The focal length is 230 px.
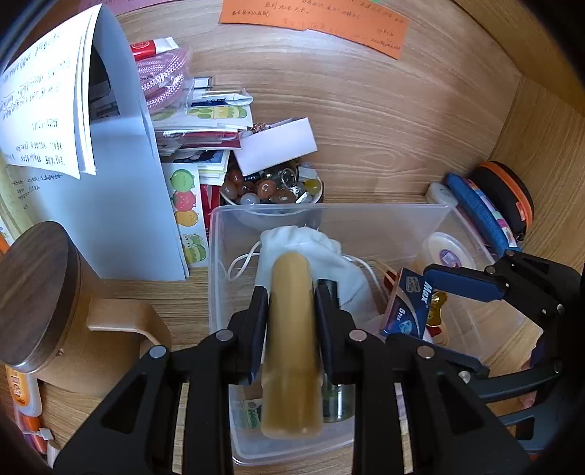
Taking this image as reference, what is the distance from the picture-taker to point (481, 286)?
0.327 feet

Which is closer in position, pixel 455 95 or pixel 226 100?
pixel 226 100

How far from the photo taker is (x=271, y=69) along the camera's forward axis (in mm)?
179

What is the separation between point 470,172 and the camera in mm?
338

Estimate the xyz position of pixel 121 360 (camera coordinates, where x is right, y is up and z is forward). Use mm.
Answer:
(-101, -73, 90)

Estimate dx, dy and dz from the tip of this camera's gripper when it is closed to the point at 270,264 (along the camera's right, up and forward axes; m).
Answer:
(-0.014, 0.017, 0.016)

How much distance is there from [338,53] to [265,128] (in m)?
0.12

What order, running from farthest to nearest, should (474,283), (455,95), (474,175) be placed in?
(474,175), (455,95), (474,283)

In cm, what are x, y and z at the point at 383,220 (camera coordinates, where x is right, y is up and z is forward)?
(8.3, 1.6, 19.5)

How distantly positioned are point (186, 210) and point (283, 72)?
0.547 ft

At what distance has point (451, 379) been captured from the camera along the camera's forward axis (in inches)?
1.86

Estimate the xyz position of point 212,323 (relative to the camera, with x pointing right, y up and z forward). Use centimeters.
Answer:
(-4.0, -4.3, 10.1)

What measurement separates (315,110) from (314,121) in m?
0.01

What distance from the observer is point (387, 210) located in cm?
18.7

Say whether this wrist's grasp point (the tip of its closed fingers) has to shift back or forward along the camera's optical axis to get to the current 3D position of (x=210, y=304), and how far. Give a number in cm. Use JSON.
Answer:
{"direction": "back", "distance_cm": 2.3}

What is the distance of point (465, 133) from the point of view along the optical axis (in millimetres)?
270

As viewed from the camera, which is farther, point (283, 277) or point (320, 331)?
point (283, 277)

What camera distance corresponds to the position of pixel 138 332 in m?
0.08

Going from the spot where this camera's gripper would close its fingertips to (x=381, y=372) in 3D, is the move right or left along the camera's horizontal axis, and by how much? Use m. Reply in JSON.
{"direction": "right", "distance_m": 0.028}

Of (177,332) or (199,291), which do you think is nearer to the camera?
(177,332)

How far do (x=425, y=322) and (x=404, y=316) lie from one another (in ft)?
0.05

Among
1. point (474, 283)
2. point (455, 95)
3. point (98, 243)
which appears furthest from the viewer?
point (455, 95)

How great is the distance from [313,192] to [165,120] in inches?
5.89

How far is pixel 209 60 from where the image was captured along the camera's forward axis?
157 mm

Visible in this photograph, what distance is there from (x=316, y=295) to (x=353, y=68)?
0.24 m

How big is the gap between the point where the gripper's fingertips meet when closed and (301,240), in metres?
0.04

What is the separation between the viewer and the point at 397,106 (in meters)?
0.23
